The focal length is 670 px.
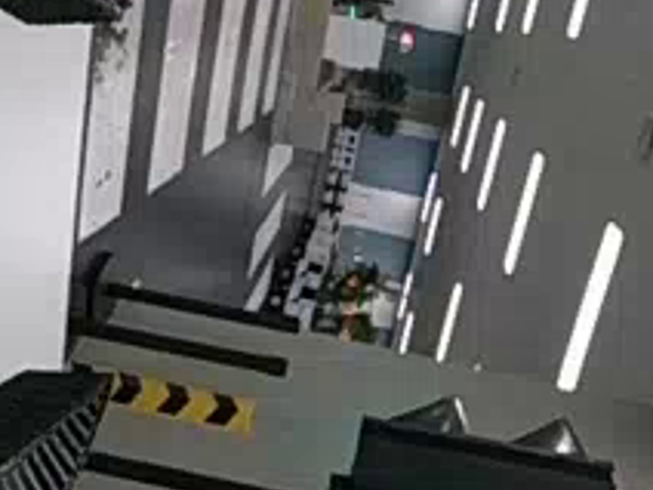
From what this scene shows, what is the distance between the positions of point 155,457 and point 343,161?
1111.2cm

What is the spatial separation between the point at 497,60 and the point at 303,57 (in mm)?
4233

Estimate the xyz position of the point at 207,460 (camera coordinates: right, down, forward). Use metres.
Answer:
(-0.456, 0.831, 2.671)

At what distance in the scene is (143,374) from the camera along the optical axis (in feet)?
8.977

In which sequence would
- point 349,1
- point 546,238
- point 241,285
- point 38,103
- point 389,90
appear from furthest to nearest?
point 389,90, point 349,1, point 241,285, point 546,238, point 38,103

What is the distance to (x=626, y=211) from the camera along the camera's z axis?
409.9cm

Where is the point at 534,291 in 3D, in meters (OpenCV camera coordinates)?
(1.801, 0.394, 5.750)

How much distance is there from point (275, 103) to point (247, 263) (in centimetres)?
172.8

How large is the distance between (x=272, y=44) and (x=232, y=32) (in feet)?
4.999

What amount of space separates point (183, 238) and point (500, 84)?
635.0cm

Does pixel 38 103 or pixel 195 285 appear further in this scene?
pixel 195 285

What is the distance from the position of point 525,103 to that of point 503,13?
128.85 inches

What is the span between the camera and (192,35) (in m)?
3.416

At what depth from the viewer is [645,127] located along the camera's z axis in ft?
13.057

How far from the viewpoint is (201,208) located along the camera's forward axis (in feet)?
14.778

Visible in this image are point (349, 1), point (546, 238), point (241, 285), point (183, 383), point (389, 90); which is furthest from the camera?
point (389, 90)

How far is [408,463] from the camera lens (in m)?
1.848

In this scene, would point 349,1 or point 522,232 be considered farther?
point 349,1

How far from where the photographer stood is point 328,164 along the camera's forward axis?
528.86 inches

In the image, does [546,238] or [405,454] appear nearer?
[405,454]

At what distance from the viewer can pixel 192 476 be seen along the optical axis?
72.14 inches

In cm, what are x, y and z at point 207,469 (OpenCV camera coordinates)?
(-45.5, 86.5, 266.6)

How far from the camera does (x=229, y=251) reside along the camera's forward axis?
5923 mm
